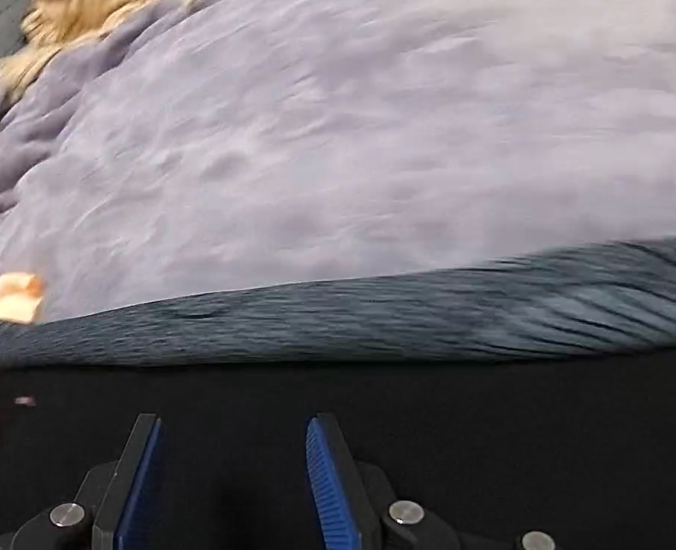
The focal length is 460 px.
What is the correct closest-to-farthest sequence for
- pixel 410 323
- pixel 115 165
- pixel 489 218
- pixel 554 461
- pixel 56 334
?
pixel 554 461 < pixel 410 323 < pixel 489 218 < pixel 56 334 < pixel 115 165

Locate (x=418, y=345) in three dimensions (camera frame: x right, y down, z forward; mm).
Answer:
(26, 21, 142)

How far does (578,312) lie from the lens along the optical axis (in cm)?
12.2

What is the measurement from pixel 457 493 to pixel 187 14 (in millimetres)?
620

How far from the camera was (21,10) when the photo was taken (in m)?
1.19

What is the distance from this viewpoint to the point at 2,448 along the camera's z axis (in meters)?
0.20

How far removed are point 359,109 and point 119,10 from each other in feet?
2.29

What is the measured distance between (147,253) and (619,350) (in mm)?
259

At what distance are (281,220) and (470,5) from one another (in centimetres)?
20.1

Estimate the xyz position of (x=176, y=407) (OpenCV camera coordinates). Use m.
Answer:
(-0.065, 0.054, 0.173)

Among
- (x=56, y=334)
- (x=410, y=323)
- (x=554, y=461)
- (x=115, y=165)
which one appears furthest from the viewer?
(x=115, y=165)

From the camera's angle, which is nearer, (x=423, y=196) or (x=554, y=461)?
(x=554, y=461)

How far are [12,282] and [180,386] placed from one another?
25.0cm

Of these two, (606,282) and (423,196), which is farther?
(423,196)

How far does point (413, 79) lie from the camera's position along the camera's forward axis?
0.25 m

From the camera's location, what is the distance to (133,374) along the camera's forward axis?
0.624ft

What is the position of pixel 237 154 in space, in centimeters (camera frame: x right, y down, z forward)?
(-6.4, -8.0, 29.0)

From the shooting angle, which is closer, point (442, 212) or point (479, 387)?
point (479, 387)

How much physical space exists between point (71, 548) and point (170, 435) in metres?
0.11

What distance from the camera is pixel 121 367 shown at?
195 mm

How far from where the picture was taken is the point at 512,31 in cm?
23.6

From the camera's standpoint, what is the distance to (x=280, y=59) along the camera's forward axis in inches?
12.73

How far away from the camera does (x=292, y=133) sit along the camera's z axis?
0.27 meters
